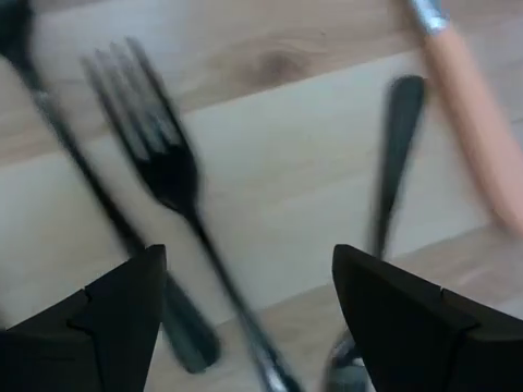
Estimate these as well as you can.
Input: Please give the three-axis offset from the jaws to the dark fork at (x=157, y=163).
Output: Left: 3.3 centimeters / up: 2.3 centimeters / forward: 3.2 centimeters.
